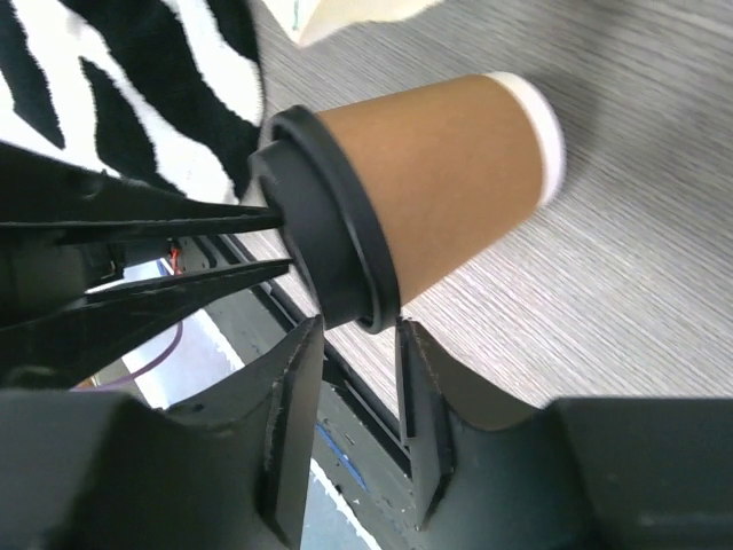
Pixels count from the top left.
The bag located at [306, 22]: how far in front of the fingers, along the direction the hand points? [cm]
Approximately 6.2 centimetres.
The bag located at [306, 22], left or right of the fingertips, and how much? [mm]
16 millimetres to the left to line up with the bag located at [306, 22].
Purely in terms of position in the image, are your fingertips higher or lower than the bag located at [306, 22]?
The fingertips are lower in the image.
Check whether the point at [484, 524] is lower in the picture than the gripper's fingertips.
Yes.
